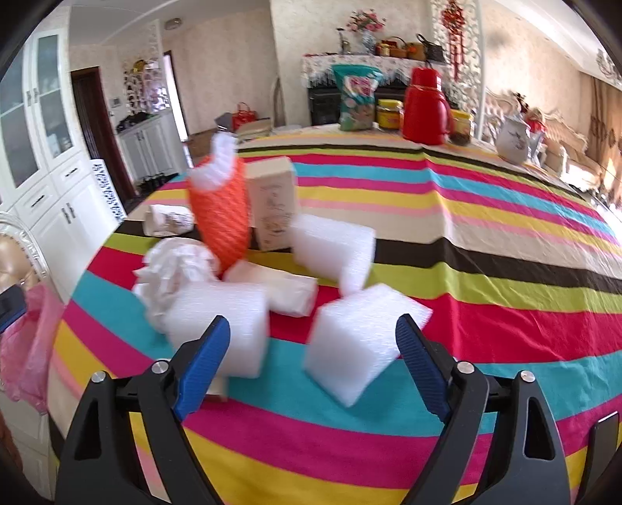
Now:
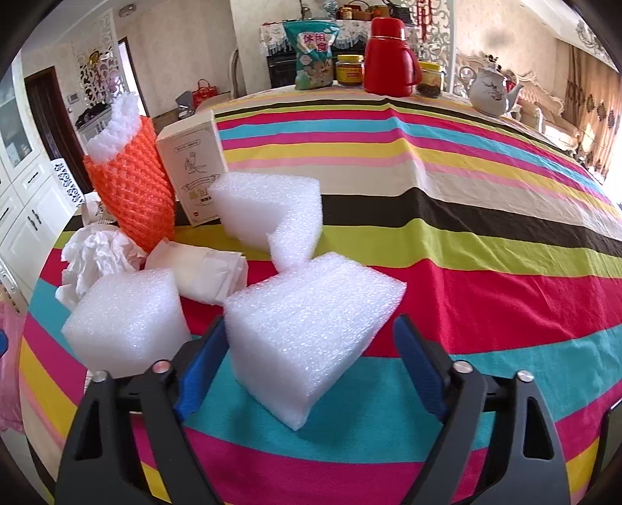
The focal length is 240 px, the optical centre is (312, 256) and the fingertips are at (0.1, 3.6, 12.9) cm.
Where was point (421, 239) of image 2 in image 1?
[445, 278]
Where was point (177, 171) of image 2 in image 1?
[259, 205]
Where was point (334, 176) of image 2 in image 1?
[380, 222]
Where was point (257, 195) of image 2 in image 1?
[330, 236]
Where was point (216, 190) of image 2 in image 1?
[296, 228]
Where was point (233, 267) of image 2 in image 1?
[309, 288]
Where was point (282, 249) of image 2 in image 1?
[347, 279]
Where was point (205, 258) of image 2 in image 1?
[284, 279]
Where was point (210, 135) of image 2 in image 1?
[290, 181]
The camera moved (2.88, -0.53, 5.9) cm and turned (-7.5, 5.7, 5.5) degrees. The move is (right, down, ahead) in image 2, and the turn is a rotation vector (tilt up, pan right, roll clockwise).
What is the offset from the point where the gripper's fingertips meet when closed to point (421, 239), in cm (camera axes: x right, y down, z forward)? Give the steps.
Match in image 1: (445, 278)
Lens distortion: too large to triangulate
Depth by eye: about 17.4 cm
Right of the camera: about 8.5 cm
Down from the camera: about -1.3 cm
Offset = (right, down, depth) - fingertips = (8.5, -1.3, 17.4) - (0.1, 3.6, 12.9) = (8.4, -4.9, 4.5) cm
Between the fingers? no
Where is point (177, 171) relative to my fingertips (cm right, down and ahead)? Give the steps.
Match in image 1: (259, 205)
Lens distortion: too large to triangulate
Depth by eye: about 17.2 cm
Right of the camera: about -11.5 cm
Down from the camera: about -7.3 cm
Offset = (right, down, depth) - fingertips = (-11.5, -7.3, 17.2) - (0.1, 3.6, 12.9) = (-11.6, -10.9, 4.3) cm
Between the fingers? no
